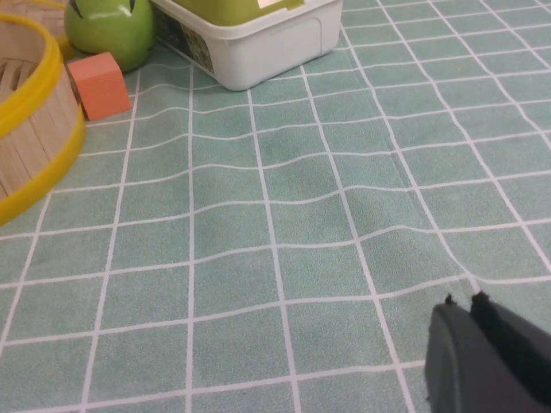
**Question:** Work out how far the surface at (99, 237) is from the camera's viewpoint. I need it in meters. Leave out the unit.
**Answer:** 0.32

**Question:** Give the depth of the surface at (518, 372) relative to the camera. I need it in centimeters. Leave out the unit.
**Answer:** 9

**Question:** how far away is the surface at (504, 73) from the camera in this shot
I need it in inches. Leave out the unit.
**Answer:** 17

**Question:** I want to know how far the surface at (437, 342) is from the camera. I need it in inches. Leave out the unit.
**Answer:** 4

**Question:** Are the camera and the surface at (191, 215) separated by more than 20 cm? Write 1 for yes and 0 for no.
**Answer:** 1

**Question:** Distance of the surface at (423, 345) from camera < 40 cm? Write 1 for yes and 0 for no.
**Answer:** 1

